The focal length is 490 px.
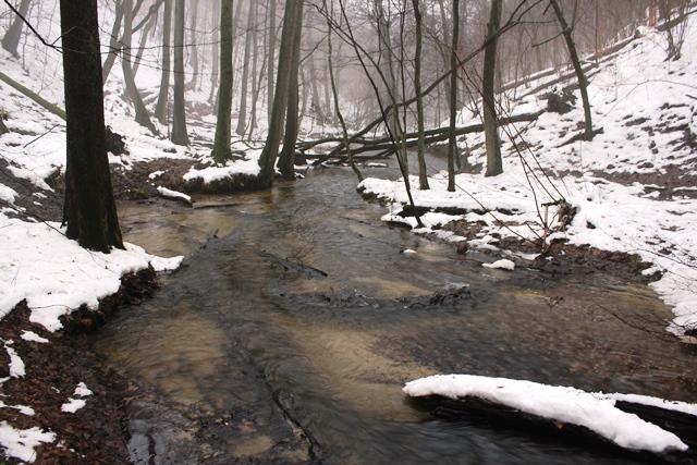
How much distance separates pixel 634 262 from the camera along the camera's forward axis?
7086 mm

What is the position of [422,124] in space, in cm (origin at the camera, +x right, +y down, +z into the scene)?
(156, -229, 1031)

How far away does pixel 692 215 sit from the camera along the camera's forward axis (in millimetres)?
8156

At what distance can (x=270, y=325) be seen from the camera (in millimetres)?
5105

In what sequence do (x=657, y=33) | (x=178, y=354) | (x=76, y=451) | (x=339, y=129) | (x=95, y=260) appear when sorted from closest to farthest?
(x=76, y=451) → (x=178, y=354) → (x=95, y=260) → (x=657, y=33) → (x=339, y=129)

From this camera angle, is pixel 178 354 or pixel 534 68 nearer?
pixel 178 354

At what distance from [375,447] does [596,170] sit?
12.5 m

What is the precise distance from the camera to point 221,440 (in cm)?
321

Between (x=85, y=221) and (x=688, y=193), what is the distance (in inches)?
421

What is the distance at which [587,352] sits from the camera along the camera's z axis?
466cm

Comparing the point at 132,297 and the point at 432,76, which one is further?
the point at 432,76

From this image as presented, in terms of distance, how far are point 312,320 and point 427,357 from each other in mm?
1385

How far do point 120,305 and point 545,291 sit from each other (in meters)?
5.11

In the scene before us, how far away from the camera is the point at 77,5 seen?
16.7ft

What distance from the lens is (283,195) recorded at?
12977 millimetres

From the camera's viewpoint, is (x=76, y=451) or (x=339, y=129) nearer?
(x=76, y=451)

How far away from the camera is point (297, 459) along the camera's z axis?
10.1ft

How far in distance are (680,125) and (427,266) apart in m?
9.46

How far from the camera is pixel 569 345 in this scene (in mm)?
4793

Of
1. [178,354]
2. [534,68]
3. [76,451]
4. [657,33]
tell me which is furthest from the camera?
[534,68]

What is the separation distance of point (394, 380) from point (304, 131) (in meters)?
33.4

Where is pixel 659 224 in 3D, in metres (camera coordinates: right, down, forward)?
(5.09, -0.12, 7.96)

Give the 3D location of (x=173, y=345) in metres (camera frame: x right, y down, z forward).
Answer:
(-1.62, 1.05, 4.52)
